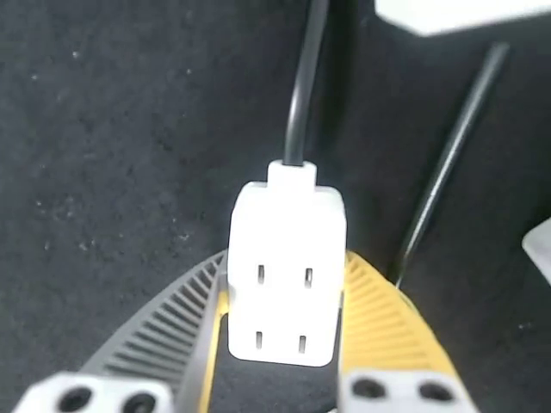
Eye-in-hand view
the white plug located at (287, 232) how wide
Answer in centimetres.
3 centimetres.
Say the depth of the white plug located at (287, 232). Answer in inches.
4 inches.
